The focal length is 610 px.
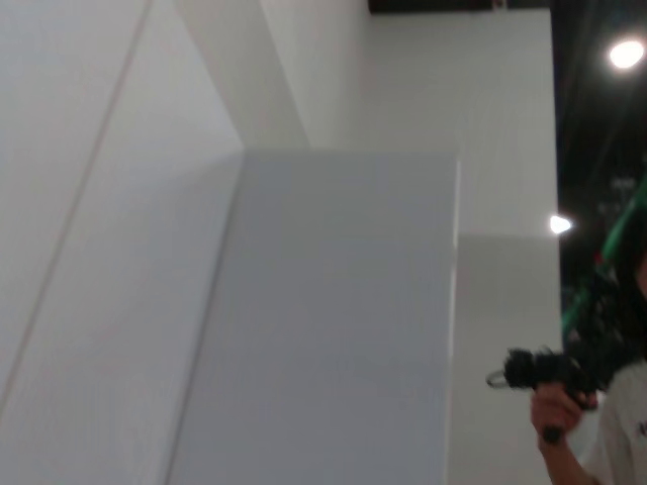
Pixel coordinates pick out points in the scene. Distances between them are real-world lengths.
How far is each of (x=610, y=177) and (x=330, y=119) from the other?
10.310 ft

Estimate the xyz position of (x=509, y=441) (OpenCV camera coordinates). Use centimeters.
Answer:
(54.2, 55.5, 175.3)

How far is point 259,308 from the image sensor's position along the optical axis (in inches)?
38.32

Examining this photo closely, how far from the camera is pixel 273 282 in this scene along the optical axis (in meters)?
0.99

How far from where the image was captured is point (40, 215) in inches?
24.06

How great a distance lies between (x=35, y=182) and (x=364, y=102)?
1855mm

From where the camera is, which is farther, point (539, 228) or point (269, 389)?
point (539, 228)

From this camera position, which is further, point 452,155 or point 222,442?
point 452,155

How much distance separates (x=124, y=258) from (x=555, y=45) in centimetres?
345.2

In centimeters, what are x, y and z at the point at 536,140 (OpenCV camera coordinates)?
(76.3, -36.3, 215.7)

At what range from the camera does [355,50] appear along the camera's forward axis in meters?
2.25

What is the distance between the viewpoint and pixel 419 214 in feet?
3.33

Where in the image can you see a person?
(607, 423)

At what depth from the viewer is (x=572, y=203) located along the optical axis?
184.02 inches

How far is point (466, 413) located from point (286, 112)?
3.305ft

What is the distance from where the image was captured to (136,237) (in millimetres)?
786

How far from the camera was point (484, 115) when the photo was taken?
87.85 inches

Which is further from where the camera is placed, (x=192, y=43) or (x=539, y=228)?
(x=539, y=228)
